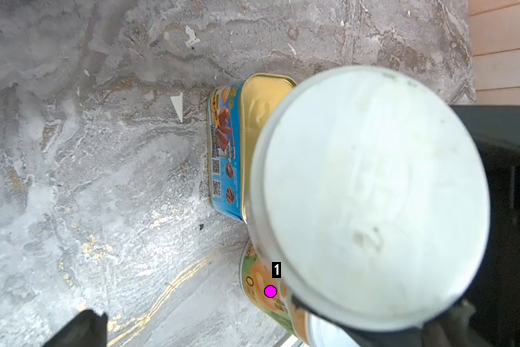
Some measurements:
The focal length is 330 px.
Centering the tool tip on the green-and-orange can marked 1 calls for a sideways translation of 0.9 cm to the right.
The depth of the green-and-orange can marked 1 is 24.2 cm.
